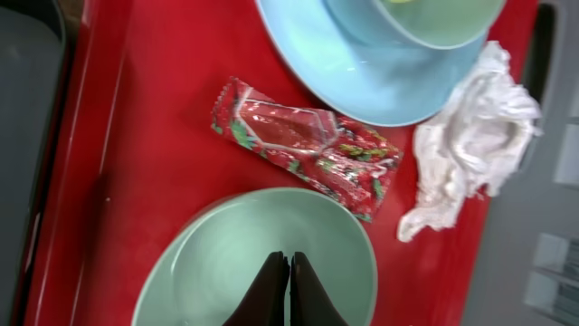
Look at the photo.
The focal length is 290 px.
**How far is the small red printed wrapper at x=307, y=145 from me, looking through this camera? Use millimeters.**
About 176 mm.

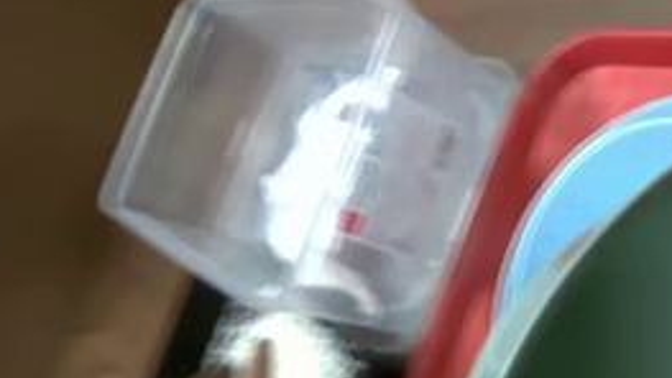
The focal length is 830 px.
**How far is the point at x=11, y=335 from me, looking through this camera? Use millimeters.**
About 953 mm.

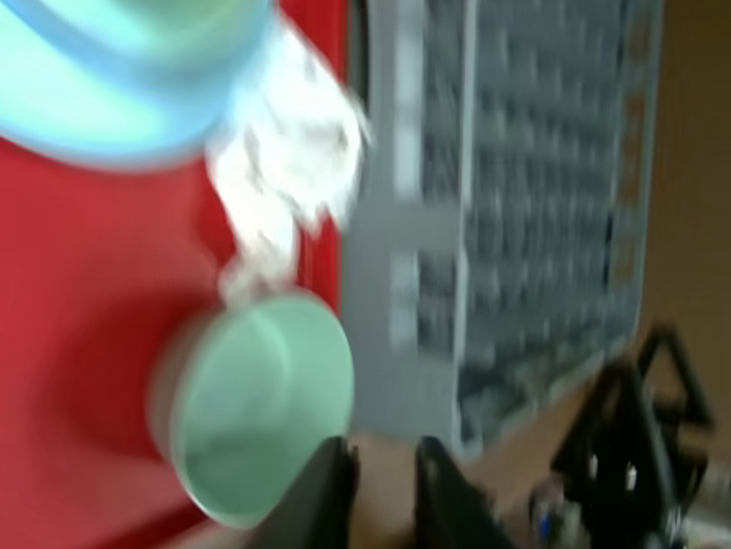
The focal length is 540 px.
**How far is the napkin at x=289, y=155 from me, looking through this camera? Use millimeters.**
About 296 mm.

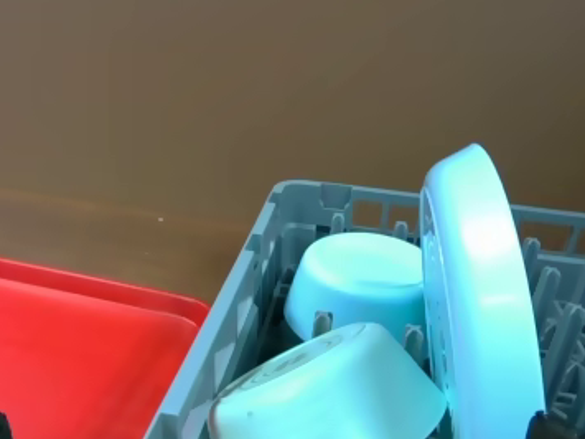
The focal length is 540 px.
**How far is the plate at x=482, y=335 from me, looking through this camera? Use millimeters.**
About 161 mm.

